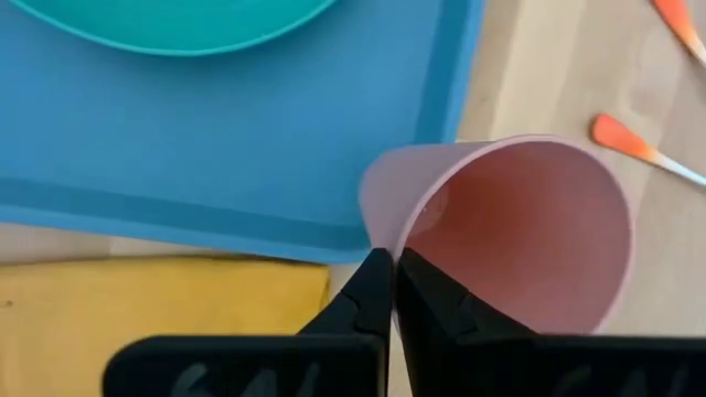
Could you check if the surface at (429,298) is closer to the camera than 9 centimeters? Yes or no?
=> yes
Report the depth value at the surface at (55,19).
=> about 16.5 centimeters
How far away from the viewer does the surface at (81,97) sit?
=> about 20.4 centimeters
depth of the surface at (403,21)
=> about 22.5 centimeters
